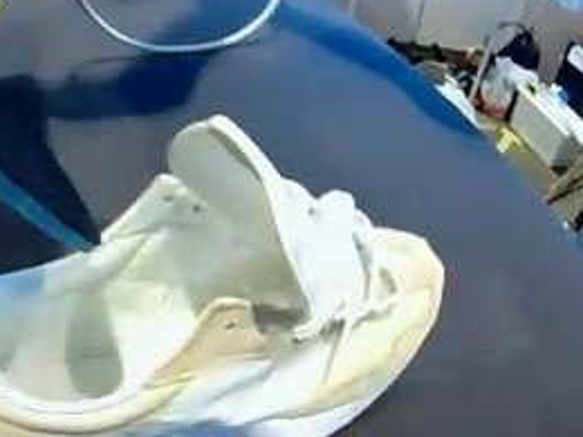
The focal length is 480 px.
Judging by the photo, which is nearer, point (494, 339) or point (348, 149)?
point (494, 339)

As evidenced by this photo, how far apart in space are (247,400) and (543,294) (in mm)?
305

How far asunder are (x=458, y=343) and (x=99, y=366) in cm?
24.8

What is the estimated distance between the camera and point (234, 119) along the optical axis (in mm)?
467

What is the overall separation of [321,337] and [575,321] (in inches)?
11.14

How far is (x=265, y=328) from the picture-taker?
180 millimetres

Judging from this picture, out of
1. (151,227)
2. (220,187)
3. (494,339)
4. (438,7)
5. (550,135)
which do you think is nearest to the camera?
(220,187)

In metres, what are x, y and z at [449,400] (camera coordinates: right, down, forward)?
(0.110, 0.114, 0.287)

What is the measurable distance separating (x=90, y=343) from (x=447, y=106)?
53.5 cm

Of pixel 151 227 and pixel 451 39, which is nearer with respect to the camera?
pixel 151 227

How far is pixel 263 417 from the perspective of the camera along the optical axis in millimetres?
217

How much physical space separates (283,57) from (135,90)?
8.15 inches

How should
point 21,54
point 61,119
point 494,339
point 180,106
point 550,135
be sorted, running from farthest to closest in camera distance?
point 550,135
point 21,54
point 180,106
point 61,119
point 494,339

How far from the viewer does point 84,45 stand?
554 millimetres

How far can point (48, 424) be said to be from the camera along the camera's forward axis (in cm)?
14.9

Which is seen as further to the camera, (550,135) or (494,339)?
(550,135)

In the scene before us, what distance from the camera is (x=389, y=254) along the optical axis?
267 mm

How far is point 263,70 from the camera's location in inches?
21.96

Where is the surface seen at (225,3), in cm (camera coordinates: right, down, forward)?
(-9.1, -36.0, 73.0)

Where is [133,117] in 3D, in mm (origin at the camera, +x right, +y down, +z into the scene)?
(-152, -103, 445)

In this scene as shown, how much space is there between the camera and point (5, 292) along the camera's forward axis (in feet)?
0.562

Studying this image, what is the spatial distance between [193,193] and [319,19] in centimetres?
62.7

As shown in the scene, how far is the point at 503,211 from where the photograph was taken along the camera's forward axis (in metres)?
0.448
